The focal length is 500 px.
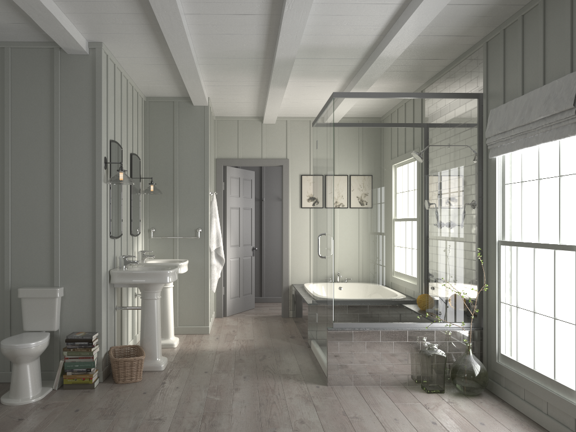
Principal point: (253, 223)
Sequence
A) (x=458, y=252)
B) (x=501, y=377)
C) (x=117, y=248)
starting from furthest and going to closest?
(x=117, y=248), (x=458, y=252), (x=501, y=377)

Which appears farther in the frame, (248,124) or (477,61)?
(248,124)

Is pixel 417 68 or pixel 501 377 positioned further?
pixel 417 68

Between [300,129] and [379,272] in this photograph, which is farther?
[300,129]

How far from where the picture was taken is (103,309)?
4092 millimetres

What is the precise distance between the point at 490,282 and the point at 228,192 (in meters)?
3.89

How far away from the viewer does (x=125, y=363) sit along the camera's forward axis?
4.00 metres

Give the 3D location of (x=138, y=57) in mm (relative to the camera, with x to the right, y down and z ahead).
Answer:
(-1021, -1483, 4438)

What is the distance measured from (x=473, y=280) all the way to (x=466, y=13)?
2.04 m

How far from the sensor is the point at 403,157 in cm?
403

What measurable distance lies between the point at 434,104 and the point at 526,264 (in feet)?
4.74

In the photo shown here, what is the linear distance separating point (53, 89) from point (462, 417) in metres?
3.93

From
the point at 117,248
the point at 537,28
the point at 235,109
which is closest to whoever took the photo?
the point at 537,28

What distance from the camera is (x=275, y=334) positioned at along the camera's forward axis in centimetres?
581

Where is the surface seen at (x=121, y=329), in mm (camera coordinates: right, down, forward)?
(-1248, 1006, 4715)

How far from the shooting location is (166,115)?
5844 millimetres

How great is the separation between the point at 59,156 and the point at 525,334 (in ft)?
12.3

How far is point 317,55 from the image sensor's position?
14.4 feet

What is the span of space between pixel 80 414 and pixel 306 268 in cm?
406

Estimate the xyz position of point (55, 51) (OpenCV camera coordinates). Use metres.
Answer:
(-1.61, -1.41, 4.06)

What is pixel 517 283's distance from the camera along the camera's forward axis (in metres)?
3.51

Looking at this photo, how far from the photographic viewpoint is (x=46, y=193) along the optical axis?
13.3 ft

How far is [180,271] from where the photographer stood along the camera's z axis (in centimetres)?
508
